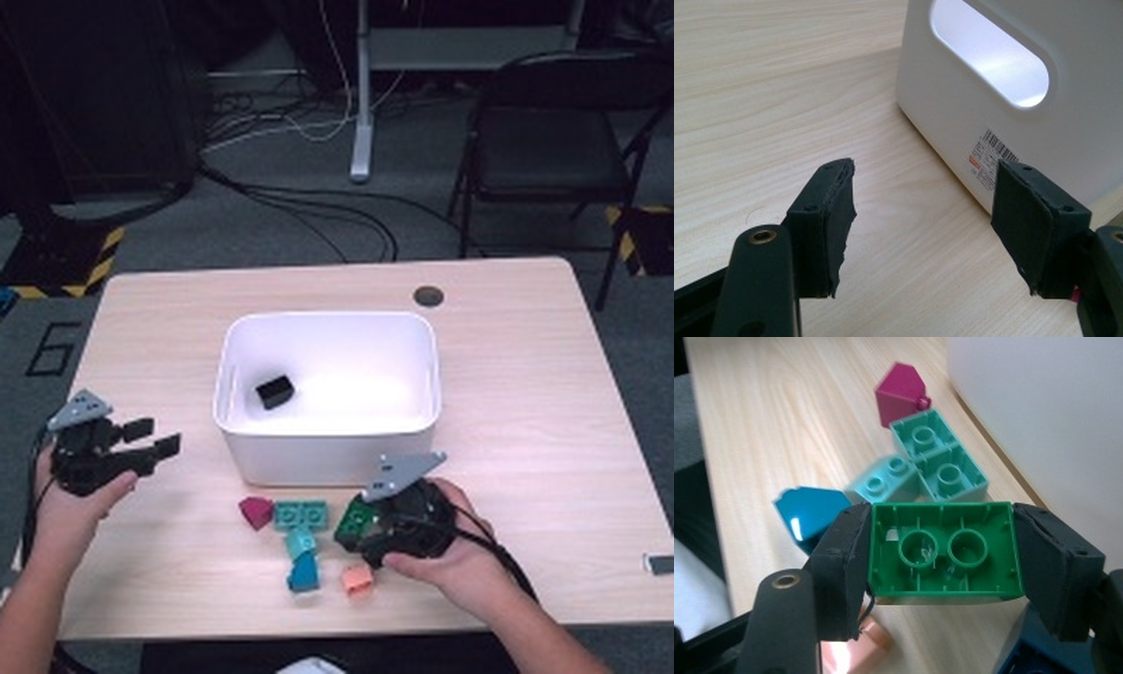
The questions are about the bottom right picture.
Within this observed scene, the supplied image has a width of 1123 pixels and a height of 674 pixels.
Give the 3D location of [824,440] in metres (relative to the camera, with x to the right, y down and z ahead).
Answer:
(-0.051, -0.046, 0.218)

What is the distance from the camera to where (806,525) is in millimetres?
148

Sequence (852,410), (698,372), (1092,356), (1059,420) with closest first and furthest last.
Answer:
1. (1092,356)
2. (1059,420)
3. (852,410)
4. (698,372)

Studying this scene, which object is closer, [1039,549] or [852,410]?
[1039,549]

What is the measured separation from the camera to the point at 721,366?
27.5cm

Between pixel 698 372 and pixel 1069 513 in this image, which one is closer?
pixel 1069 513

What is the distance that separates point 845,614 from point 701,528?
24.3 cm

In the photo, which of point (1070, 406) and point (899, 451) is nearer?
point (1070, 406)

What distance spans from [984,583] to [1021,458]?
0.098 meters

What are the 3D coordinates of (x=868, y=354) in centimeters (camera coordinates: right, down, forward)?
(-2.6, -13.0, 26.3)

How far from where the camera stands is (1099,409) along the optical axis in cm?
10.4

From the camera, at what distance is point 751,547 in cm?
18.1

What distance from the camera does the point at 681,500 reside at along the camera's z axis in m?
0.284

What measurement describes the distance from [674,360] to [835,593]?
1.217 meters

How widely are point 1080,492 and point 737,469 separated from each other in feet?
0.681

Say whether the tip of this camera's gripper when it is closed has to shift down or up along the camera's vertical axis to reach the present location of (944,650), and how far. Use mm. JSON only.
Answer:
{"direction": "down", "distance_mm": 60}

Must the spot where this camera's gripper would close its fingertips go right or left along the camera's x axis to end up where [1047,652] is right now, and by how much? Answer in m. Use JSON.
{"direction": "right", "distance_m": 0.042}

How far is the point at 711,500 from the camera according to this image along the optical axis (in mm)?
284

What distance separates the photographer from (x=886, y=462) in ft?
0.528

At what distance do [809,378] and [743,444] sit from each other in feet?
0.255

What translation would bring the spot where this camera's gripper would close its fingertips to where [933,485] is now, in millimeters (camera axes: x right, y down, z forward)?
(5, -20, 62)

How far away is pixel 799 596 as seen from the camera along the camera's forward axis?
6.3 cm

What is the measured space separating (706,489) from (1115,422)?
1.053 ft

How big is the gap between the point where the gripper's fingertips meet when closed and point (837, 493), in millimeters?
65

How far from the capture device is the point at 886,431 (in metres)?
0.216

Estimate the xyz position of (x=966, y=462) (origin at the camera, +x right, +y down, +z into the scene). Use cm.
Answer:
(3.9, -2.4, 17.1)

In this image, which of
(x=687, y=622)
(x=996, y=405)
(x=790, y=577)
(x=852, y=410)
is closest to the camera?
(x=790, y=577)
